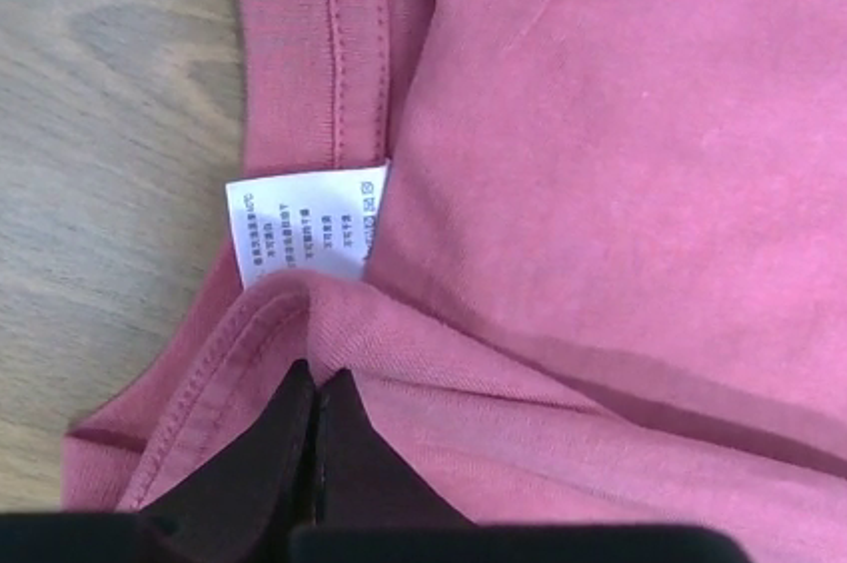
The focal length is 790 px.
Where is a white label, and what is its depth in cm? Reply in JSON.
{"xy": [296, 222], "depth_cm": 16.3}
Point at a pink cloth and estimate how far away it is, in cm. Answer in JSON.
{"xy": [656, 44], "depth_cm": 16.0}
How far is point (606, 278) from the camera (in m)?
0.177
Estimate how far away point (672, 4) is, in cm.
15.8
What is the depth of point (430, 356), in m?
0.163
